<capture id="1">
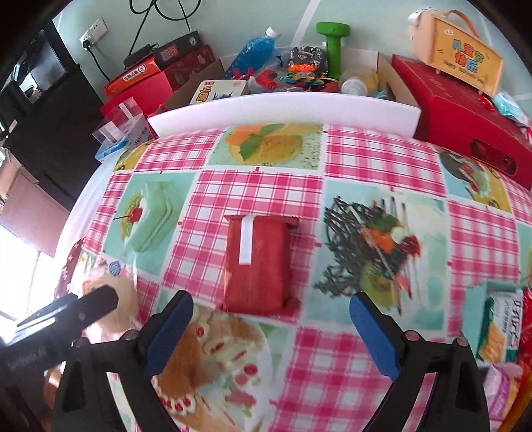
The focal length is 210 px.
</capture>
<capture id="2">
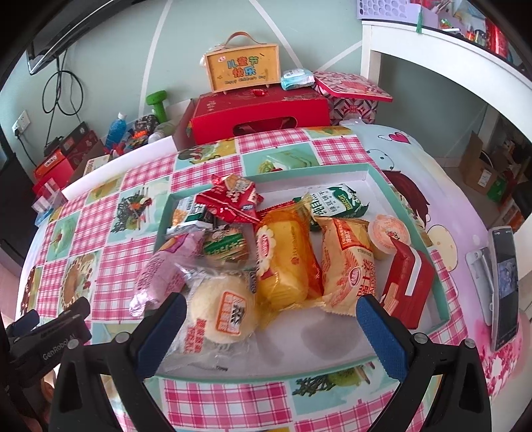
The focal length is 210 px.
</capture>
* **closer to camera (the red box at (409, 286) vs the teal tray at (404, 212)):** red box
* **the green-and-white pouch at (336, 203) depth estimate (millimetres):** 220
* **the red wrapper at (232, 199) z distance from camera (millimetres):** 212
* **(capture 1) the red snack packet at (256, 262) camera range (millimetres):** 129
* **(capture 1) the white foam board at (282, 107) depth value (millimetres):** 210
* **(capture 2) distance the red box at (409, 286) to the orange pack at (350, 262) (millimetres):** 58
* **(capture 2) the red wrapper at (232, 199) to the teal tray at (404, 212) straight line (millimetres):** 197
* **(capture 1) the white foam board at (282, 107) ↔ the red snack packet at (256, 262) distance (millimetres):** 191
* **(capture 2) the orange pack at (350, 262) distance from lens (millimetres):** 166
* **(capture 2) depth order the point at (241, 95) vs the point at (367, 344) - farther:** point at (241, 95)
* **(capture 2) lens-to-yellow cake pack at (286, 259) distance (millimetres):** 150
